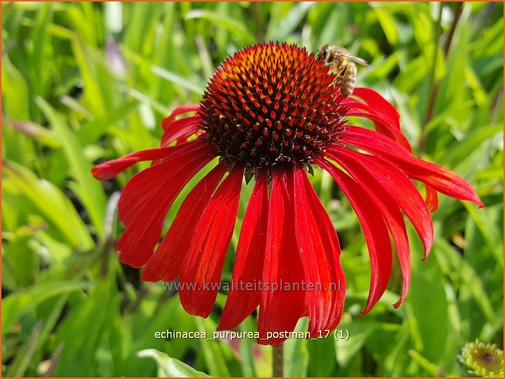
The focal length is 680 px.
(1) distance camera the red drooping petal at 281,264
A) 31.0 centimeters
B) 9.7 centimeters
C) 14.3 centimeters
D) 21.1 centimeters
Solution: C) 14.3 centimeters
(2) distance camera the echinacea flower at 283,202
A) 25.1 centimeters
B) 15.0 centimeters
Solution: B) 15.0 centimeters
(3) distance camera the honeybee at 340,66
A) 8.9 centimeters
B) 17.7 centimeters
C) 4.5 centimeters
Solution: B) 17.7 centimeters
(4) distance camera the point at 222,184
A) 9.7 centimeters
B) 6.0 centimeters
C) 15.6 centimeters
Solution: C) 15.6 centimeters
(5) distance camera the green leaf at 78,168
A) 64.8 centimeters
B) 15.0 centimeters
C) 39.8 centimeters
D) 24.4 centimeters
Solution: D) 24.4 centimeters
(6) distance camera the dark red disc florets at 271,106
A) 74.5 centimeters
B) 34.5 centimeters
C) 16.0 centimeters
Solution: C) 16.0 centimeters
